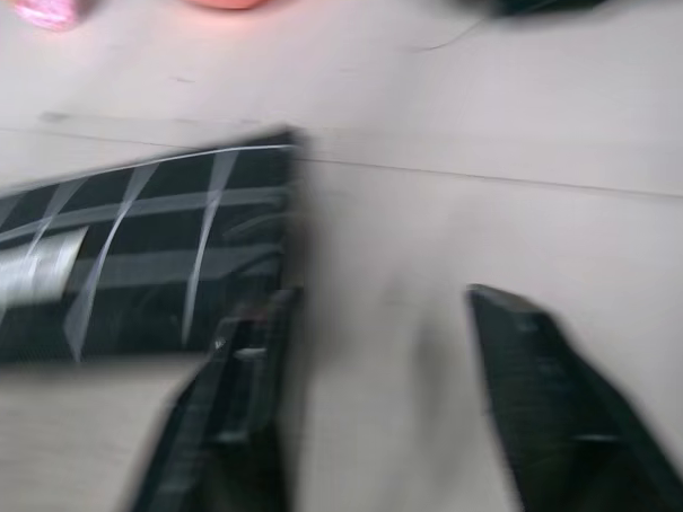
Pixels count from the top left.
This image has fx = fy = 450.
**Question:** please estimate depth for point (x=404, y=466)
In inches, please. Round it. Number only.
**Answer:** 5

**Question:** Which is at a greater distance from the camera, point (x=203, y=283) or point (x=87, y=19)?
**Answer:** point (x=87, y=19)

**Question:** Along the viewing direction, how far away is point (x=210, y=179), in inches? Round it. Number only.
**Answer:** 7

